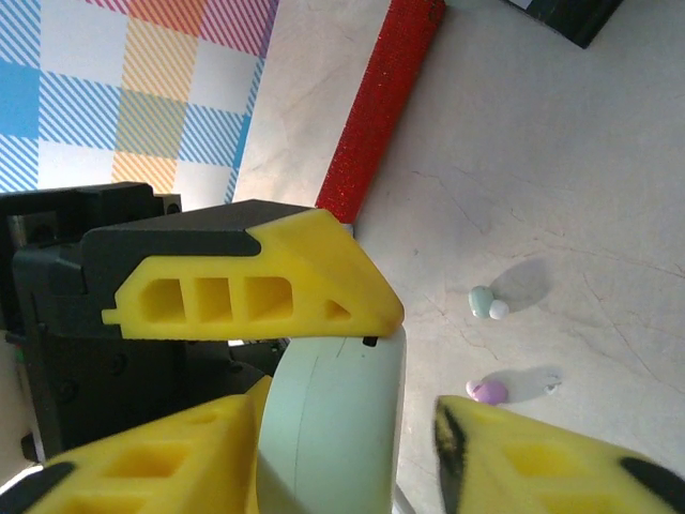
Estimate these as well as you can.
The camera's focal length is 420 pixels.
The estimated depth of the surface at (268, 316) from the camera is 9.3 cm.
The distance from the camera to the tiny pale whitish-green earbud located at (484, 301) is 26.9 cm.
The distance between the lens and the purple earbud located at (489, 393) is 26.8 cm.
